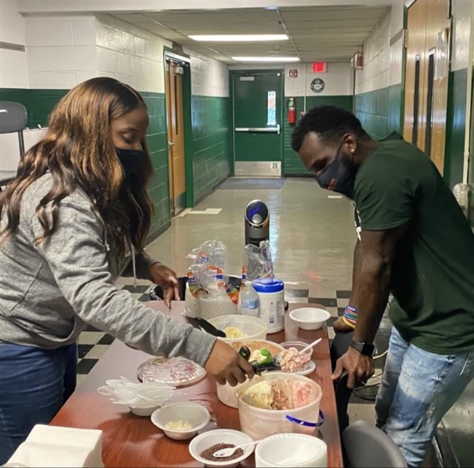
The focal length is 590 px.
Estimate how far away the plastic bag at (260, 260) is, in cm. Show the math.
Endpoints: (262, 241), (262, 279)
True size ≈ 14.4 cm
Size in pixels = 279 − 241 = 38 px
Distance = focal length × true size / size in pixels = 590 × 14.4 / 38 = 223.6 cm
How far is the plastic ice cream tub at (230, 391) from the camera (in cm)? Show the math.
Endpoints: (269, 340), (219, 401)
True size ≈ 22.2 cm
Size in pixels = √((269 − 219)² + (401 − 340)²) = 79 px
Distance = focal length × true size / size in pixels = 590 × 22.2 / 79 = 165.8 cm
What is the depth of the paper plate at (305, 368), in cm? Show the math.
Endpoints: (295, 374), (314, 361)
True size ≈ 6.4 cm
Size in pixels = √((314 − 295)² + (374 − 361)²) = 23 px
Distance = focal length × true size / size in pixels = 590 × 6.4 / 23 = 164.2 cm
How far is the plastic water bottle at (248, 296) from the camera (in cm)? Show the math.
Endpoints: (249, 280), (248, 315)
True size ≈ 11.6 cm
Size in pixels = √((249 − 248)² + (315 − 280)²) = 35 px
Distance = focal length × true size / size in pixels = 590 × 11.6 / 35 = 195.5 cm
